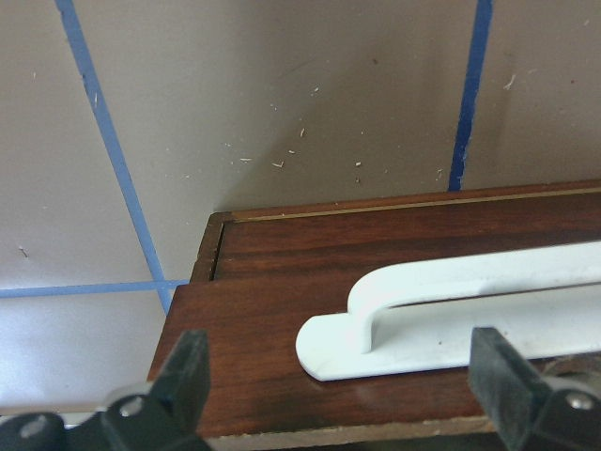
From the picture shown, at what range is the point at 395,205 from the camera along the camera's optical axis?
31.5cm

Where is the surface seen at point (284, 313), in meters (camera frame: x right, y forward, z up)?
(-0.010, 0.194, -0.039)

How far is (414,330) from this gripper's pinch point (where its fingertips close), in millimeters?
32

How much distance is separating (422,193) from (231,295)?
0.587 feet

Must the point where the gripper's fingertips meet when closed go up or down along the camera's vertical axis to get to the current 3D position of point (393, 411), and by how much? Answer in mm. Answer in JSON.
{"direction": "down", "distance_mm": 26}

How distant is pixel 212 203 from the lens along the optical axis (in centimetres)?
32.8

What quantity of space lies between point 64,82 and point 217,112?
95 mm

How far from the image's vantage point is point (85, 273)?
0.367 meters

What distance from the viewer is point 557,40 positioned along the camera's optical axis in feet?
0.864

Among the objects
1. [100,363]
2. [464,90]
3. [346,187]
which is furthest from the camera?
[100,363]

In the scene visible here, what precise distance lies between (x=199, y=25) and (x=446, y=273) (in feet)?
0.660

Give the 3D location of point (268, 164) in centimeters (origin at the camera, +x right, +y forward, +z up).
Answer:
(-2.8, 30.9, 4.2)

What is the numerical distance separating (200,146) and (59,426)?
22.9cm

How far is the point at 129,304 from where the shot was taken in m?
0.389

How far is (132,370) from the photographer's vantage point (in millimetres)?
445

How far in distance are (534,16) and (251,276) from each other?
8.95 inches

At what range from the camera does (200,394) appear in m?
0.134

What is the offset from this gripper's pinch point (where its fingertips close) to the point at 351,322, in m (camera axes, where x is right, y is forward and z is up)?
(0.005, 0.003, 0.002)

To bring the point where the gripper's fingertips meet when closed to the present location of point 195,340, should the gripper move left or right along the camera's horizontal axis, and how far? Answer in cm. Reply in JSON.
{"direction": "left", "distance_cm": 4.5}

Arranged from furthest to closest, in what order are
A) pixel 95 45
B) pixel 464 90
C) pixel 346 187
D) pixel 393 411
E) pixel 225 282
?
1. pixel 346 187
2. pixel 464 90
3. pixel 95 45
4. pixel 225 282
5. pixel 393 411

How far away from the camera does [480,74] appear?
275mm

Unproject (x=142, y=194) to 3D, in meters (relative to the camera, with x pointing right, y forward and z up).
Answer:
(-0.121, 0.322, 0.022)

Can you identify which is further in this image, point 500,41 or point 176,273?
point 176,273

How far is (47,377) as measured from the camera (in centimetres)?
44.9

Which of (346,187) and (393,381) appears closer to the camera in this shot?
(393,381)

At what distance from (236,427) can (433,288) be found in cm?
8.4

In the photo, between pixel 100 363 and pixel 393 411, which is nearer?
pixel 393 411
